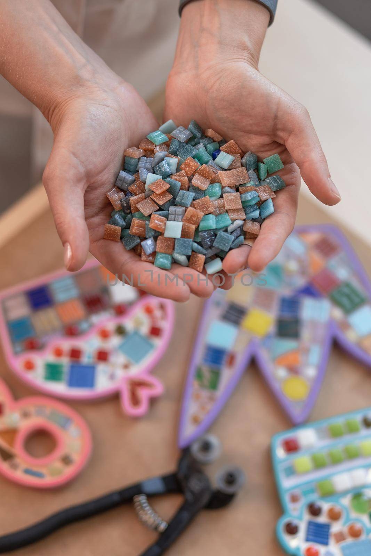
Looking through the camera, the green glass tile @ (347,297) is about 66.6 centimeters away.
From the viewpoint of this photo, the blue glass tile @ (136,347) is 64.4 centimeters away.
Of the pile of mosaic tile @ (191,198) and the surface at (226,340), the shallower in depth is the pile of mosaic tile @ (191,198).
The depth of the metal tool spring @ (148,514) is 58.4 centimeters.
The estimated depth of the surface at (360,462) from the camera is 60.3 centimeters.
